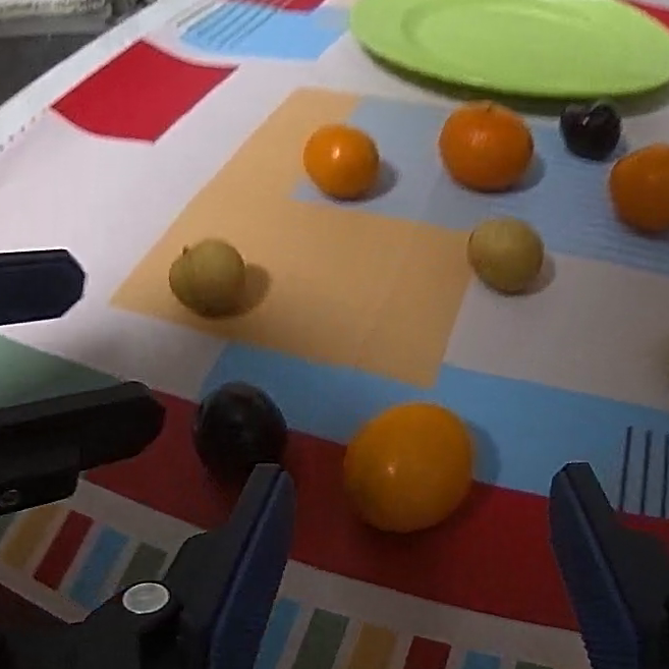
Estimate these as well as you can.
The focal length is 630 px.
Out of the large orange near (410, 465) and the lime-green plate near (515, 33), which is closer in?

The large orange.

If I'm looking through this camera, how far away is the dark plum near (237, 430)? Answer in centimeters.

15.8 centimeters.

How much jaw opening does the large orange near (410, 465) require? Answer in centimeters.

3.4 centimeters.

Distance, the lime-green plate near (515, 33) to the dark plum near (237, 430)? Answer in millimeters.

344 millimeters.

